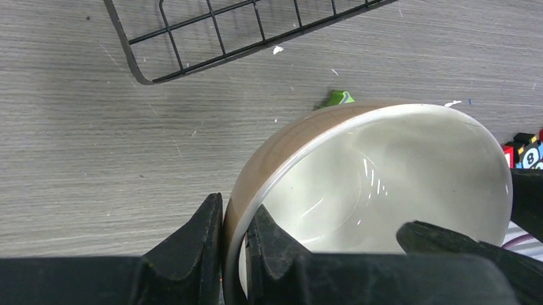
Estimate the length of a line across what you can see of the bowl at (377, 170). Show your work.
Real size ≈ 10.0 cm
Edges: (223, 250), (498, 142)
Apparent size = √((498 − 223)² + (250 − 142)²) = 295 px
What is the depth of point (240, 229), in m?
0.10
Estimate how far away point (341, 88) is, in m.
0.34
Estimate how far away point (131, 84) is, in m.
0.27
